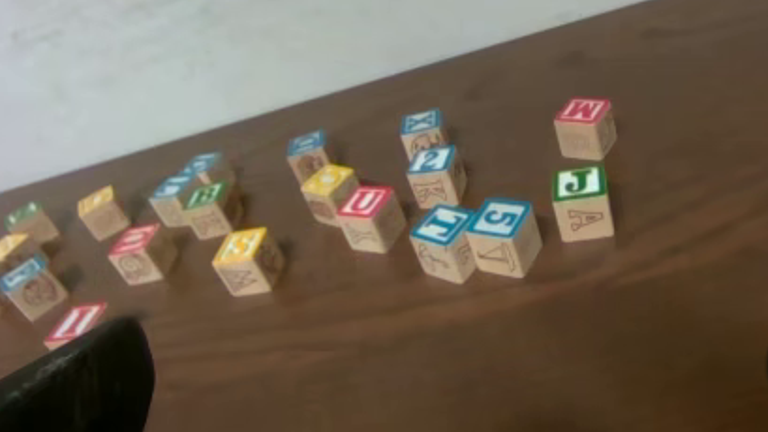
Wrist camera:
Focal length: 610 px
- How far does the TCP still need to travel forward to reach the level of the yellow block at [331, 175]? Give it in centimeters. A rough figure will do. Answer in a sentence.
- Depth-wise, along the approach, the yellow block at [331, 175] lies in front of the fingers by 31cm.
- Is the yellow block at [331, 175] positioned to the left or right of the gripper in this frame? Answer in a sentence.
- With respect to the fingers, the yellow block at [331, 175] is located on the left.
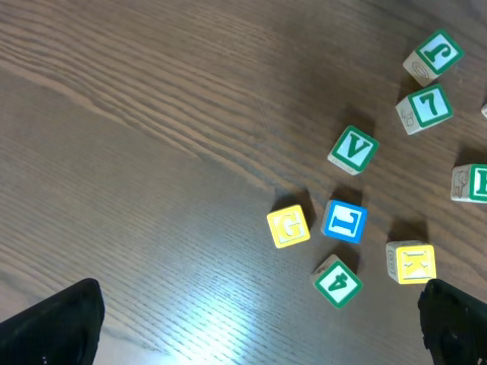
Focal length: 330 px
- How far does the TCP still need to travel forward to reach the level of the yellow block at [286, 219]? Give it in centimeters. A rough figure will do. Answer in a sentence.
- Depth-wise, along the approach, the yellow block at [286, 219] lies in front of the fingers by 16cm.
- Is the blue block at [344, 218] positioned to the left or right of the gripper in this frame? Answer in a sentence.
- With respect to the fingers, the blue block at [344, 218] is located on the right.
